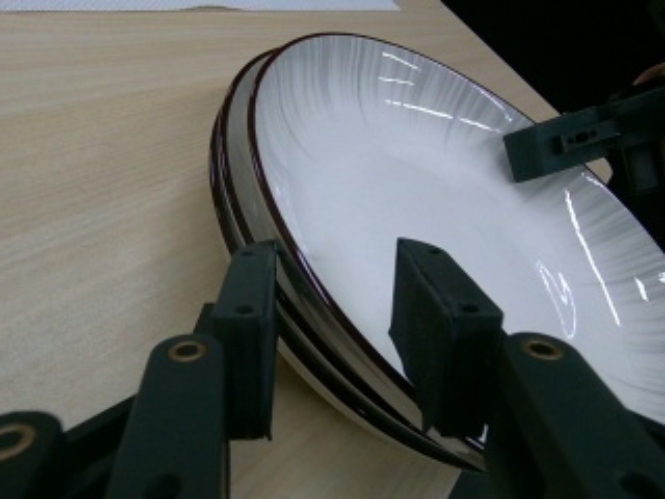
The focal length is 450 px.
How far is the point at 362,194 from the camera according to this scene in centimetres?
18.9

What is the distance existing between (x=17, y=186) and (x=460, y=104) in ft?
0.646

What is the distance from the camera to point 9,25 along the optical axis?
0.165m

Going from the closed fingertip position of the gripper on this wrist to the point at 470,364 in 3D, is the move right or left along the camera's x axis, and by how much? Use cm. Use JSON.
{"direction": "right", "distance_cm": 2.0}

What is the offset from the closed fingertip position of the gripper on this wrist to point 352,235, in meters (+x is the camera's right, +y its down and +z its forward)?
(0.006, -0.013, 0.061)

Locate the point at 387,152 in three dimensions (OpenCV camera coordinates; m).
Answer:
(0.025, -0.044, 0.209)

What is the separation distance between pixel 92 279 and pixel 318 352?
0.078 metres

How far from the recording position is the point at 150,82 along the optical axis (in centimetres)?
18.9

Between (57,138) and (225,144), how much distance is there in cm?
7.6

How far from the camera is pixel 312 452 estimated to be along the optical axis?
138 mm

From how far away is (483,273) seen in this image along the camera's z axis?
0.203 meters

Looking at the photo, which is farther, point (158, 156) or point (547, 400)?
point (158, 156)

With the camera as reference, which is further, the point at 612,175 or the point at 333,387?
the point at 612,175

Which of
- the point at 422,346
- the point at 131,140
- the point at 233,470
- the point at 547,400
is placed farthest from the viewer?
the point at 131,140

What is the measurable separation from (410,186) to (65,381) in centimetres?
15.5

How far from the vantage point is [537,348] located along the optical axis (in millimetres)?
69

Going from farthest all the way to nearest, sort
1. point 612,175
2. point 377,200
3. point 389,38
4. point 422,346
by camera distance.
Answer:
point 612,175
point 389,38
point 377,200
point 422,346

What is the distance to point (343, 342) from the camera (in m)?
0.093

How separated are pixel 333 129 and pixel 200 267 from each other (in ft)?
0.270

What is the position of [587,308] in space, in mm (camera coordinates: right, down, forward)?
(114, 27, 211)

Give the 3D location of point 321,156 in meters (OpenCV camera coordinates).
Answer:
(-0.005, -0.037, 0.181)

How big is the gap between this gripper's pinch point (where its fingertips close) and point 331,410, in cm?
5.7

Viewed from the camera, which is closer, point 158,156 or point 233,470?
point 233,470

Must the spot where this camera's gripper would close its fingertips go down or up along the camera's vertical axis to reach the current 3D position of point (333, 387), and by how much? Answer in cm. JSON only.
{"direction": "down", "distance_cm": 2.3}

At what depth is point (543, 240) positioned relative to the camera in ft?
0.738

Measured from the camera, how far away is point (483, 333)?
70 millimetres

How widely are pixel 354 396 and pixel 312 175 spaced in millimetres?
97
